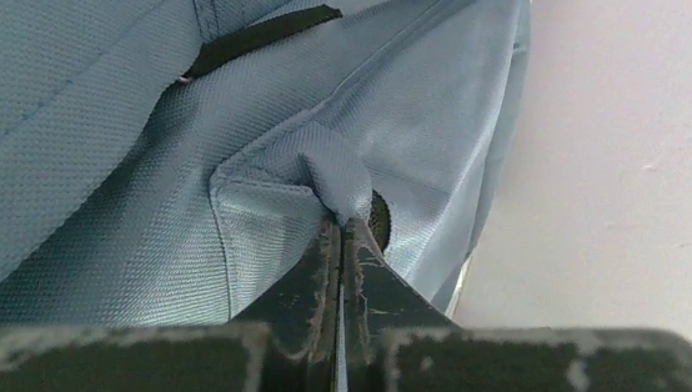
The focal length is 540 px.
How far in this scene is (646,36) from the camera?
20.46 inches

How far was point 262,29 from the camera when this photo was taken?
0.155 m

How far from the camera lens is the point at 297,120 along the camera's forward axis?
169mm

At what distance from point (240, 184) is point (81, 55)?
0.167 ft

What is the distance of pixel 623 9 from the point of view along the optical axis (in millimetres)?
518

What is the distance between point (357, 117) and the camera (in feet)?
0.624

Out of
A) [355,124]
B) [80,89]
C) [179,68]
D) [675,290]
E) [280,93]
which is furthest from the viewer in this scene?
[675,290]

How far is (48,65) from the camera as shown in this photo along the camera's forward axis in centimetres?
10.3

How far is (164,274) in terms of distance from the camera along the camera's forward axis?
5.16 inches

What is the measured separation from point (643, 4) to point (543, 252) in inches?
13.74

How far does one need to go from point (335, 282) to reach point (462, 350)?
6.8 centimetres

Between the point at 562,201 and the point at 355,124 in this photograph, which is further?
the point at 562,201

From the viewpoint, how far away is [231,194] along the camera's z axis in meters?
0.143

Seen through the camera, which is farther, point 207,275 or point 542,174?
point 542,174

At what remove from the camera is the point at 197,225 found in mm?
137

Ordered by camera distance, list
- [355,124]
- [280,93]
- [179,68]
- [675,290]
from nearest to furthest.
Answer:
[179,68] < [280,93] < [355,124] < [675,290]

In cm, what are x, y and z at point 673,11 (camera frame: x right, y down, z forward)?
(31.1, -17.5, 49.4)

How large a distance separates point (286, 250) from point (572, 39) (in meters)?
0.513

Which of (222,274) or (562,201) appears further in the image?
(562,201)

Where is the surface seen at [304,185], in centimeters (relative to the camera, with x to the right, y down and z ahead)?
(-1.2, -0.3, 15.7)

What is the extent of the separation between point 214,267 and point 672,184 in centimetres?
58.8

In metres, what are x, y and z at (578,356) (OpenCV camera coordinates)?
(0.014, 0.010, 0.033)

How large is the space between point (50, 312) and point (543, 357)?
11.2 centimetres
